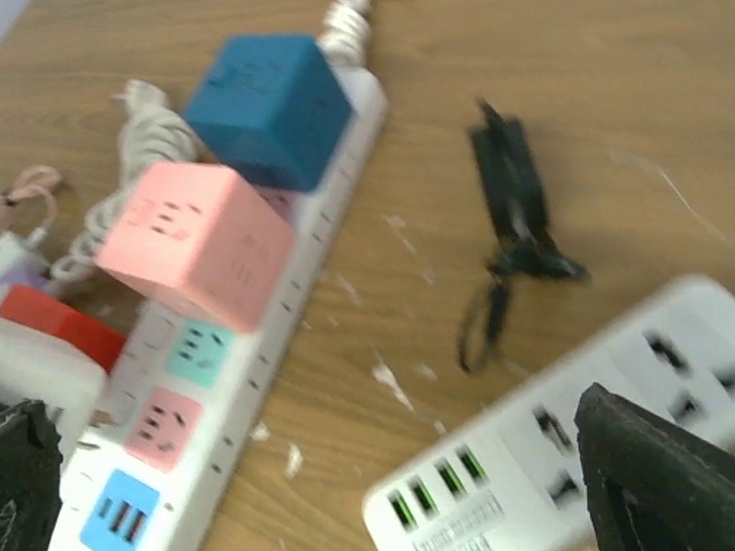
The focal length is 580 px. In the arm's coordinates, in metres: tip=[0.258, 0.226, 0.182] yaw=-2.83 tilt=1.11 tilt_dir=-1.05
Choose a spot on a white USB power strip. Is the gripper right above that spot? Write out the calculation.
White USB power strip: pixel (488, 503)
Going straight down, the gripper lands at: (474, 536)
Offset right in the image ≈ 0.007 m
Offset up in the image ≈ 0.011 m
Image right, in the arm's axes = (cos(yaw), sin(yaw)) = (cos(-2.83), sin(-2.83)) = (-0.952, -0.307)
Image up, in the arm's axes = (-sin(yaw), cos(yaw)) = (0.307, -0.952)
Move = offset right × image right + offset up × image up = 0.007 × (-0.952, -0.307) + 0.011 × (0.307, -0.952) = (-0.003, -0.013) m
Target = tip + move = (0.258, 0.226) + (-0.003, -0.013) = (0.255, 0.213) m
Distance to move = √((-0.003)² + (-0.013)²) = 0.013 m
Lined up (within 0.02 m)? 0.013 < 0.02, so yes
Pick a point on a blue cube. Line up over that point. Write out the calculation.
Blue cube: pixel (271, 107)
Going straight down, the gripper lands at: (474, 536)
Offset right in the image ≈ -0.054 m
Offset up in the image ≈ 0.174 m
Image right, in the arm's axes = (cos(yaw), sin(yaw)) = (cos(-2.83), sin(-2.83)) = (-0.952, -0.307)
Image up, in the arm's axes = (-sin(yaw), cos(yaw)) = (0.307, -0.952)
Move = offset right × image right + offset up × image up = -0.054 × (-0.952, -0.307) + 0.174 × (0.307, -0.952) = (0.105, -0.149) m
Target = tip + move = (0.258, 0.226) + (0.105, -0.149) = (0.363, 0.077) m
Distance to move = √(0.105² + (-0.149)²) = 0.182 m
Lined up before moving (within 0.02 m)? 0.182 ≥ 0.02, so no
